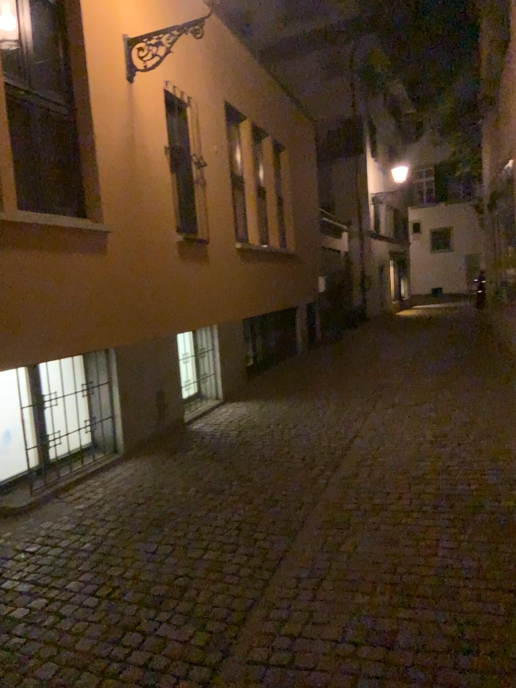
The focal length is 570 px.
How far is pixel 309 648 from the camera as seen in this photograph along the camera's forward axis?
2471 mm

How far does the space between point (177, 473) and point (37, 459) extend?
111cm

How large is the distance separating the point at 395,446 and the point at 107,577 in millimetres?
2778

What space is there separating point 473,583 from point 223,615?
1216 millimetres

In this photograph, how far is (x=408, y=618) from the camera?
8.41ft

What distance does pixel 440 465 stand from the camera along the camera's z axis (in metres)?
4.43

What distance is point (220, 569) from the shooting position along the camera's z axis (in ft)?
10.3

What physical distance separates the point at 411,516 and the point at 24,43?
4195mm

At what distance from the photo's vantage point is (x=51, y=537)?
11.8 ft

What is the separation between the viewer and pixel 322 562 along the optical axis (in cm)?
317

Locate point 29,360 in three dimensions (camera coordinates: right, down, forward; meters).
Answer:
(-1.68, 0.18, 4.25)

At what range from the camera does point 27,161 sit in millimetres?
4137

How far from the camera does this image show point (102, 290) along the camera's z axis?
495 centimetres

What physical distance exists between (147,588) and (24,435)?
1.93 meters

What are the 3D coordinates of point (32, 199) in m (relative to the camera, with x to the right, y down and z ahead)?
(-1.64, -1.00, 4.18)

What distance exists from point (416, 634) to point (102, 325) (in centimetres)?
349

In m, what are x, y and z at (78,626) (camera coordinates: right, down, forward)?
(-0.84, 1.36, 2.69)

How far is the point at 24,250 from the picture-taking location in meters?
4.14
